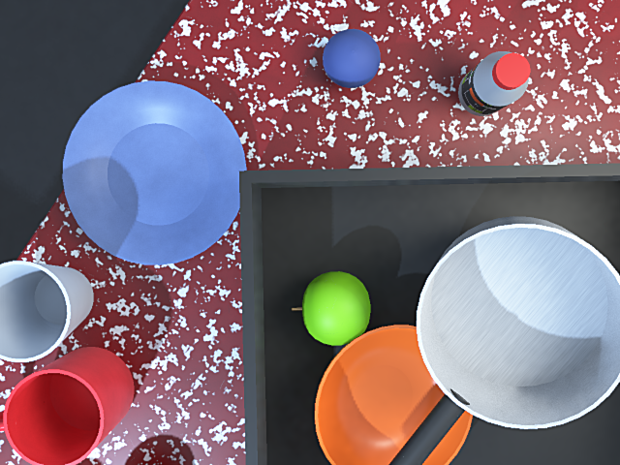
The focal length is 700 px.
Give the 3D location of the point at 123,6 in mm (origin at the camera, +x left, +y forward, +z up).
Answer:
(414, 1557, 503)

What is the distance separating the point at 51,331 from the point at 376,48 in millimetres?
426

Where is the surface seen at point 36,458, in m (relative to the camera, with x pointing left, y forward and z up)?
(0.246, 0.631, -0.204)

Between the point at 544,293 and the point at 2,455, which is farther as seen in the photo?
the point at 2,455

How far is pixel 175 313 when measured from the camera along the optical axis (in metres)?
0.73

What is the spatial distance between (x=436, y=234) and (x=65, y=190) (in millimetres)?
379

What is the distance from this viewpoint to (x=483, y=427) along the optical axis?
2.388ft

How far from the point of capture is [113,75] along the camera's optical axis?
1.56 meters

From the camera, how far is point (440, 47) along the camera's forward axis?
721 mm

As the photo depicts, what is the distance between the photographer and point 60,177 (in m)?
1.57

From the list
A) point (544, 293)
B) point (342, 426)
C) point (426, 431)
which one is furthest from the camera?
point (342, 426)

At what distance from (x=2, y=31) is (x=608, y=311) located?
142.7 centimetres

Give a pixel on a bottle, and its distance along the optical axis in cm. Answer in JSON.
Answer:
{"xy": [494, 83], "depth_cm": 62.8}

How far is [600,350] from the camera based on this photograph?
24.70 inches

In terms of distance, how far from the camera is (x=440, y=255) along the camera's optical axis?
0.72 metres

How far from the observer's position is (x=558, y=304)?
0.65 m

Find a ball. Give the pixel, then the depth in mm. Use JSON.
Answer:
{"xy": [351, 58], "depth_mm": 665}

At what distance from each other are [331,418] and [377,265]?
160 mm

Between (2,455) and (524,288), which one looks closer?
(524,288)
